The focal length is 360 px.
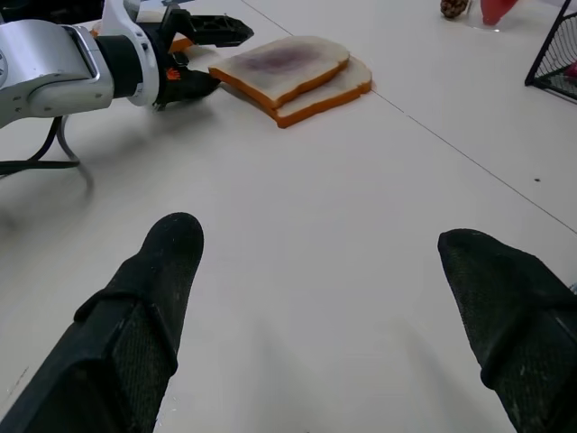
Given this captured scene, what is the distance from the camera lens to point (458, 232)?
9.7cm

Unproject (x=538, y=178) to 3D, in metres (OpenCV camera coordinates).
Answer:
(0.198, -0.032, 0.278)

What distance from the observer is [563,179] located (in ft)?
0.904

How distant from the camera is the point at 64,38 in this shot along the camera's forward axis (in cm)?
25.6

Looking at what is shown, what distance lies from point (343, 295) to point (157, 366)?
0.495 feet

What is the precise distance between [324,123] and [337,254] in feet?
0.522

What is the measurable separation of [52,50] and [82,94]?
0.032m

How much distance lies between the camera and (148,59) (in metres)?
0.290

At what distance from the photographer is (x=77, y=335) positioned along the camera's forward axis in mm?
60

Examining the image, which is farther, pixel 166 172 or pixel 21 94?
pixel 166 172

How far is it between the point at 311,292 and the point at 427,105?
24.7 cm

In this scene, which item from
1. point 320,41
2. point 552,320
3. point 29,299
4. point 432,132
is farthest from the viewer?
point 320,41

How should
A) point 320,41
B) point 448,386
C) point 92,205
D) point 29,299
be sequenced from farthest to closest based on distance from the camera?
point 320,41 → point 92,205 → point 29,299 → point 448,386

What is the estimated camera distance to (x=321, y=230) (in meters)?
0.243

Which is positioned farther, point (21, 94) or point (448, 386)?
point (21, 94)

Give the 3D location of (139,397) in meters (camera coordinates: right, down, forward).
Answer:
(-0.026, 0.032, 0.064)

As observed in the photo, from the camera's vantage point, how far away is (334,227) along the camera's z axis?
0.246m

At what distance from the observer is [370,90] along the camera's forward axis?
378 mm

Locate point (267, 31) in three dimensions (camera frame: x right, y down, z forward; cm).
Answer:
(-2.5, -26.2, 49.6)

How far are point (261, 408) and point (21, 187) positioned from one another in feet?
0.874

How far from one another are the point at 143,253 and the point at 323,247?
0.535 ft

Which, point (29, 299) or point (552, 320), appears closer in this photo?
point (552, 320)

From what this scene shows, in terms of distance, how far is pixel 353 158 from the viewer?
30.2 centimetres
